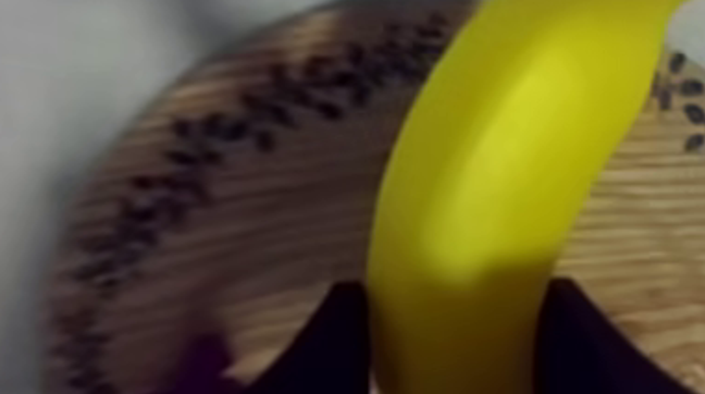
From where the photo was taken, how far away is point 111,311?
247mm

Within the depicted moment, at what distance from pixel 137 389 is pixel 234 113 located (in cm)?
11.1

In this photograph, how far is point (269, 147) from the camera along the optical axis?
234 millimetres

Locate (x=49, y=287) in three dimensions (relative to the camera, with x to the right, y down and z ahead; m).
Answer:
(-0.111, 0.033, 0.244)

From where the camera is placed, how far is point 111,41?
9.34 inches

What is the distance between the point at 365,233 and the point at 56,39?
131 millimetres

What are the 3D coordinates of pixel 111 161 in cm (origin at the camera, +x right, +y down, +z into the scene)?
(-8.2, -1.1, 23.3)

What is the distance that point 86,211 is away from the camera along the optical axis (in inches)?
9.32

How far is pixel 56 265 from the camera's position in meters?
0.24

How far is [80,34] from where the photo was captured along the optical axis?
23.7 cm

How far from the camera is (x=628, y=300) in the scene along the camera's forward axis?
0.832ft

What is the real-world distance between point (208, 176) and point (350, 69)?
0.06 meters

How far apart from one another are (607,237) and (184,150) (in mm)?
151

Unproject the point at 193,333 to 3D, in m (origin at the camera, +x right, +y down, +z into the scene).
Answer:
(-0.058, 0.049, 0.252)

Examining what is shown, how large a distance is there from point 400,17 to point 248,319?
0.12 meters

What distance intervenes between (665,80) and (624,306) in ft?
0.28

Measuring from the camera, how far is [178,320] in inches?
9.86

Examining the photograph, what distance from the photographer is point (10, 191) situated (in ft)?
0.82
